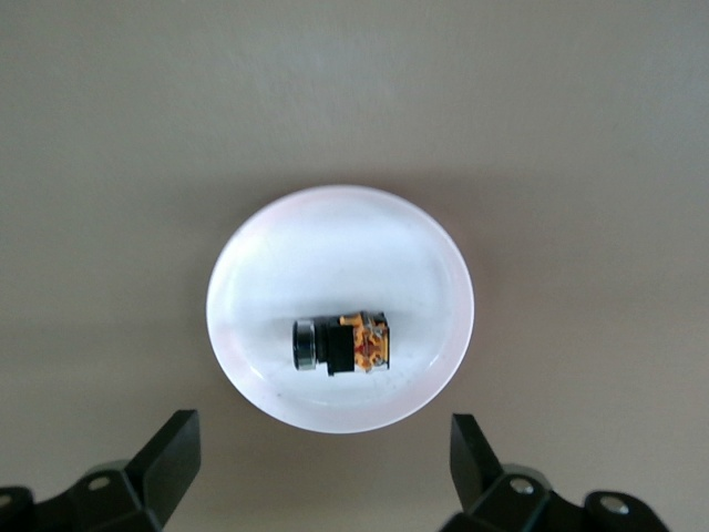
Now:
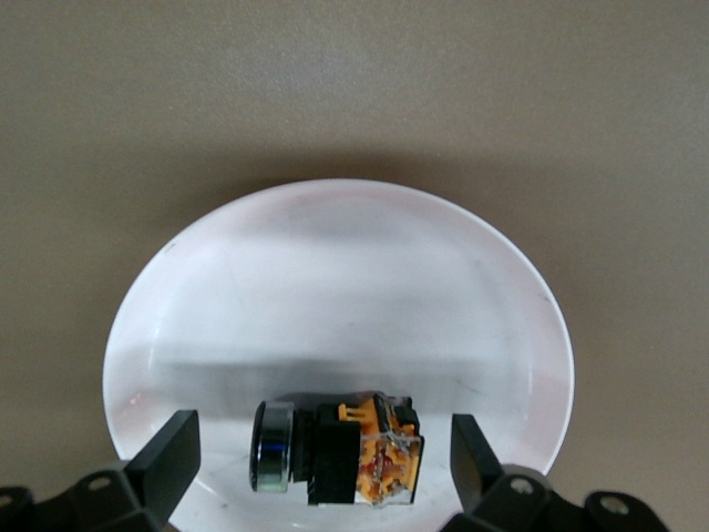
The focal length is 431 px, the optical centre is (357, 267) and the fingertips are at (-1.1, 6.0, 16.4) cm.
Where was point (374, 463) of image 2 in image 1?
[363, 345]
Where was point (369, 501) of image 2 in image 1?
[363, 369]
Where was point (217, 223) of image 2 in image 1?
[262, 218]
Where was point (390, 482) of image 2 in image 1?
[374, 357]
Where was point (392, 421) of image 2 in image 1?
[371, 323]
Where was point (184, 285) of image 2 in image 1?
[244, 258]
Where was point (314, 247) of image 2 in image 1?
[318, 228]
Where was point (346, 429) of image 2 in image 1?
[344, 327]
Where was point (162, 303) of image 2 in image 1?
[233, 269]
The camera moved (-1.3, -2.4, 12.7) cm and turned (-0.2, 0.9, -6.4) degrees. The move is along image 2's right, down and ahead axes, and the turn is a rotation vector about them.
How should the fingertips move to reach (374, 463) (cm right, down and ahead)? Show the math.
Same point in image 1: (363, 345)
Lens distortion: small
Without the rotation = (363, 345) rotated by (0.2, -0.9, 6.4) degrees = (348, 343)
Parallax in y = 343 - 463 = -120 px
Pixels from centre = 343 - 267 = 76 px
Depth = (focal length * move down - pixels from centre * move ahead) / parallax = (431 * (-2.4) - 76 * 12.7) / (-120) = (-1034.4 - 965.2) / (-120) = -1999.6 / (-120) = 16.7 cm
Right of the camera = (x - centre x) * depth / focal length = (374 - 357) * 16.7 / 431 = 0.7 cm
Down from the camera = (y - centre y) * depth / focal length = (463 - 267) * 16.7 / 431 = 7.6 cm
From the fingertips = (right, down, depth) - fingertips = (0.7, 7.6, 16.7) - (-1.1, 6.0, 16.4) = (1.8, 1.6, 0.3) cm
Between the fingers? maybe
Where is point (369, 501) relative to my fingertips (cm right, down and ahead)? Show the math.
Same point in image 1: (363, 369)
Lens distortion: small
Without the rotation = (363, 369) rotated by (0.2, -0.9, 6.4) degrees = (345, 367)
Parallax in y = 367 - 501 = -134 px
Pixels from centre = 367 - 267 = 100 px
Depth = (focal length * move down - pixels from centre * move ahead) / parallax = (431 * (-2.4) - 100 * 12.7) / (-134) = (-1034.4 - 1270) / (-134) = -2304.4 / (-134) = 17.2 cm
Right of the camera = (x - centre x) * depth / focal length = (369 - 357) * 17.2 / 431 = 0.5 cm
Down from the camera = (y - centre y) * depth / focal length = (501 - 267) * 17.2 / 431 = 9.3 cm
From the fingertips = (right, down, depth) - fingertips = (0.5, 9.3, 17.2) - (-1.1, 6.0, 16.4) = (1.6, 3.3, 0.8) cm
Between the fingers? no
